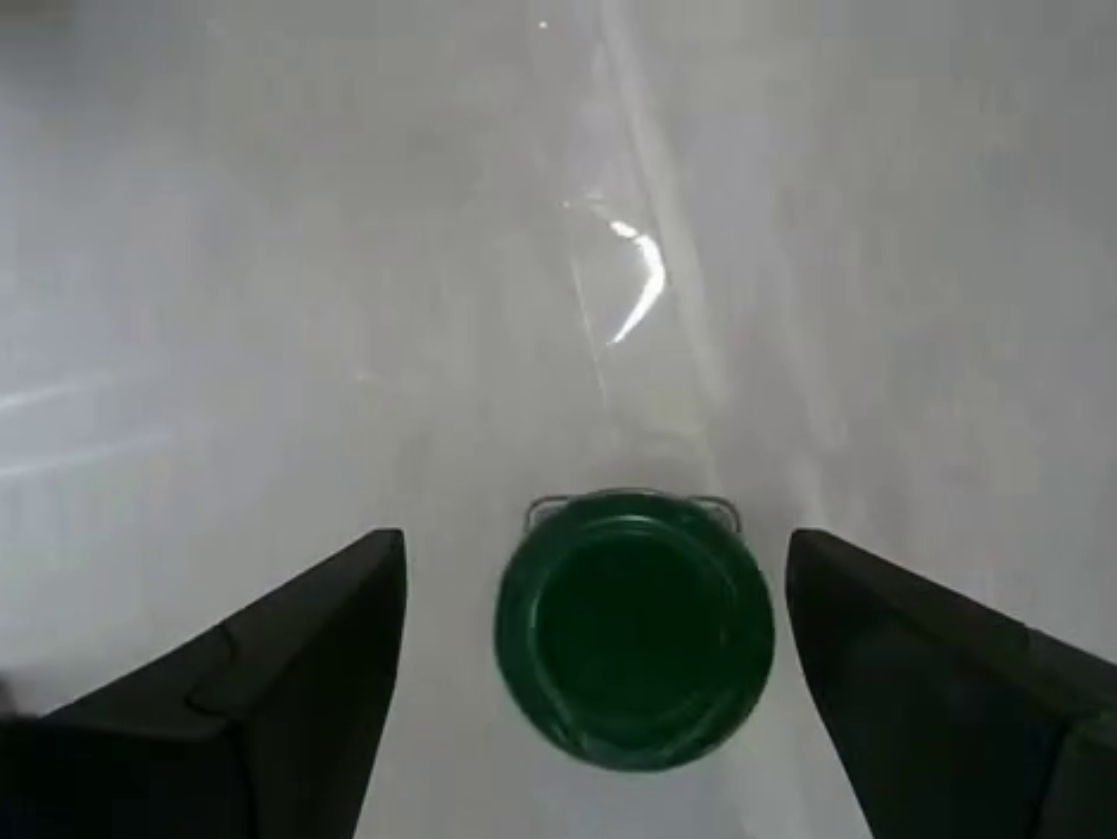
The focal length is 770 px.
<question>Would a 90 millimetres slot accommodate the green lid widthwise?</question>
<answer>Yes.</answer>
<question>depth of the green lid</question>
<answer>Approx. 115 millimetres.</answer>
